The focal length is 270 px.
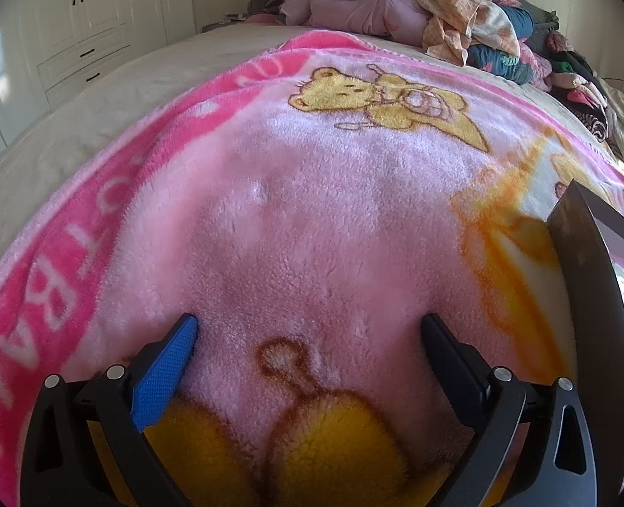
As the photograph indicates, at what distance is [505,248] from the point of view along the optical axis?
11.5cm

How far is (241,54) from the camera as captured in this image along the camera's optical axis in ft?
1.461

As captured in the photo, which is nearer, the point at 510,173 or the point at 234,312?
the point at 234,312

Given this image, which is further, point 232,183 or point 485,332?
point 232,183

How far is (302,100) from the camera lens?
22.3cm

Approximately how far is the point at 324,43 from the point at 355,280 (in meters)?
0.462

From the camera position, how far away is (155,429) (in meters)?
0.065

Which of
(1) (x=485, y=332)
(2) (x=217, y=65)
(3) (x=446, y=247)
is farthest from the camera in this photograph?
(2) (x=217, y=65)

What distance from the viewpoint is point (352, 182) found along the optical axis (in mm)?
141

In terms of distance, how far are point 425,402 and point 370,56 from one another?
462 millimetres

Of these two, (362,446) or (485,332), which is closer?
(362,446)

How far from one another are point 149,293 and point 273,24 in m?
1.460

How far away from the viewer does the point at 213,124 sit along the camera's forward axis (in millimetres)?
165

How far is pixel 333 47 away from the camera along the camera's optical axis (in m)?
0.369

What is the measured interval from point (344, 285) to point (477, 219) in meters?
0.088

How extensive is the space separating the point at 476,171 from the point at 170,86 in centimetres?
44.0

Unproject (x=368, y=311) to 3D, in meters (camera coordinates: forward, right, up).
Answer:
(0.098, 0.021, -0.022)

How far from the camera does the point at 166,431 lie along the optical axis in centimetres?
6.6

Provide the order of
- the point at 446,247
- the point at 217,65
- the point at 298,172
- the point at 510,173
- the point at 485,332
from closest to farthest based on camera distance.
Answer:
the point at 485,332 → the point at 446,247 → the point at 298,172 → the point at 510,173 → the point at 217,65

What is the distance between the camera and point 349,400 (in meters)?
0.079

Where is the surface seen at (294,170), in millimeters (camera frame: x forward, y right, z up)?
(145, -10, 47)

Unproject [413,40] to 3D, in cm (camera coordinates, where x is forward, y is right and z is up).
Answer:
(66.9, 37.2, 75.8)

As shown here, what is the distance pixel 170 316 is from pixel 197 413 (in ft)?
0.127
